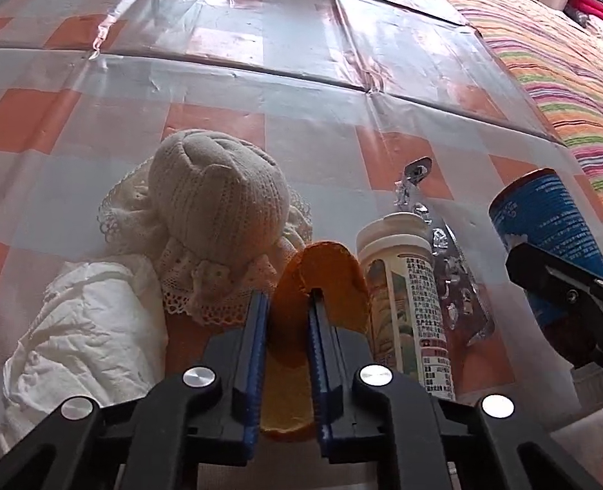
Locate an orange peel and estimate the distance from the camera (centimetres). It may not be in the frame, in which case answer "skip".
(319, 279), 11.6cm
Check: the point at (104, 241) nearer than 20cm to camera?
yes
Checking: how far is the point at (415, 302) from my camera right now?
about 14.0cm
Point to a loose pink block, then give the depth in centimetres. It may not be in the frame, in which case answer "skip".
skip
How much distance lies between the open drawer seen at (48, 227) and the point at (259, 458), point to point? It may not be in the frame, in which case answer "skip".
skip
